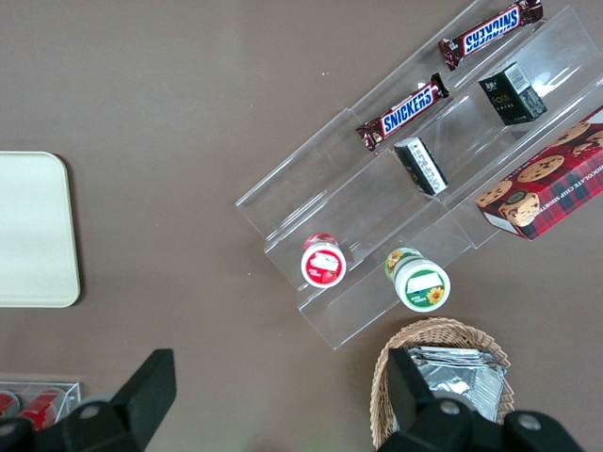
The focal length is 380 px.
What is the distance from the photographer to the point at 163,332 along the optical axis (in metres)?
0.640

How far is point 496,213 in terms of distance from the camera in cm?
39.8

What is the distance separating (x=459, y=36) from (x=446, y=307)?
419 mm

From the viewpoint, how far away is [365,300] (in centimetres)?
58.1

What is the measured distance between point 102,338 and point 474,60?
73.6 cm

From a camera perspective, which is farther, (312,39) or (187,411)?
(187,411)

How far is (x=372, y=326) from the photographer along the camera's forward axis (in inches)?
25.23

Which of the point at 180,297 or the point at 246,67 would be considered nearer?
the point at 246,67

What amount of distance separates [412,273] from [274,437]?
0.478 metres

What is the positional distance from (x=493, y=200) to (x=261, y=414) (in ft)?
1.739

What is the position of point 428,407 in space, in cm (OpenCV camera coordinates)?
(3.3, 5.0, 10.3)

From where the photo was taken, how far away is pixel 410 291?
37.5cm

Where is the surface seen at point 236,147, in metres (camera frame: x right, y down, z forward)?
(-0.110, -0.118, 0.579)

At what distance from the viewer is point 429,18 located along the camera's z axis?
1.800 feet

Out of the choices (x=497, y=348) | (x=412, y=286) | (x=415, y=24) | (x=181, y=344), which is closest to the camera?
(x=412, y=286)

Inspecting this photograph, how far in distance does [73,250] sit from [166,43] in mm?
354

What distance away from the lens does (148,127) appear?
57.2 cm

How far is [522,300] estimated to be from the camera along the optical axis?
2.102ft

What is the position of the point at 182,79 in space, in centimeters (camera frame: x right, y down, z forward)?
(-18.6, -21.4, 55.9)

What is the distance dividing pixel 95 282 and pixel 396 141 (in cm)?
53.4

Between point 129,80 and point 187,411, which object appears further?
point 187,411

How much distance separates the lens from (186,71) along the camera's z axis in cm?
55.7

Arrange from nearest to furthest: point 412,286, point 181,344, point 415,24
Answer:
1. point 412,286
2. point 415,24
3. point 181,344
